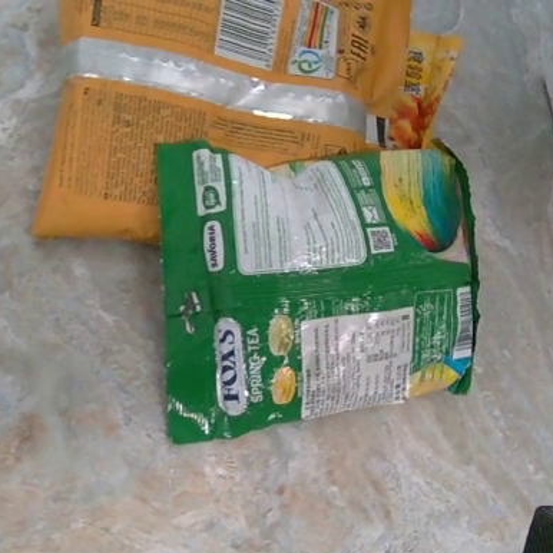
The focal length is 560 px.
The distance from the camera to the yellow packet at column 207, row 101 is 26.1 centimeters.
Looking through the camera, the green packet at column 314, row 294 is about 24.9 centimeters away.
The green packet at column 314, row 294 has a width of 15.6 centimeters.
